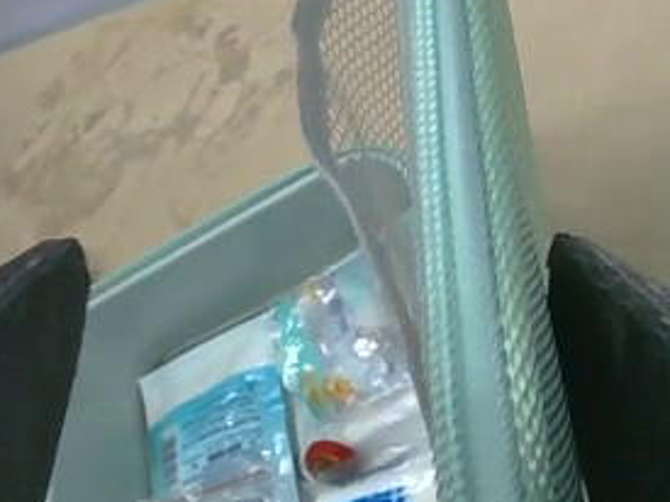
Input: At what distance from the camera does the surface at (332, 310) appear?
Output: Approx. 44.6 cm.
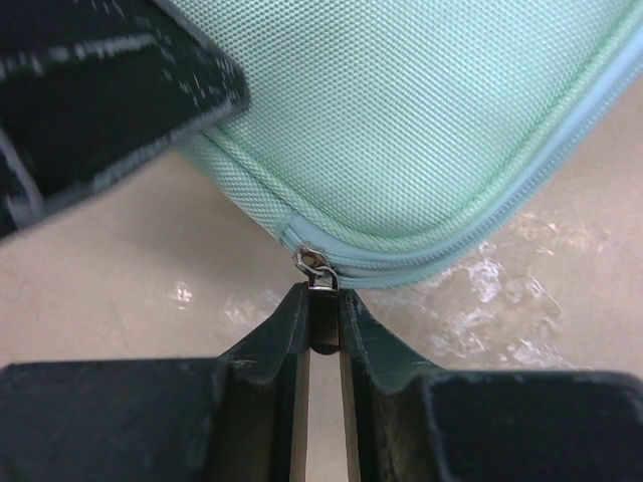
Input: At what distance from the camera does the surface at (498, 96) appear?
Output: Approx. 12.8 cm.
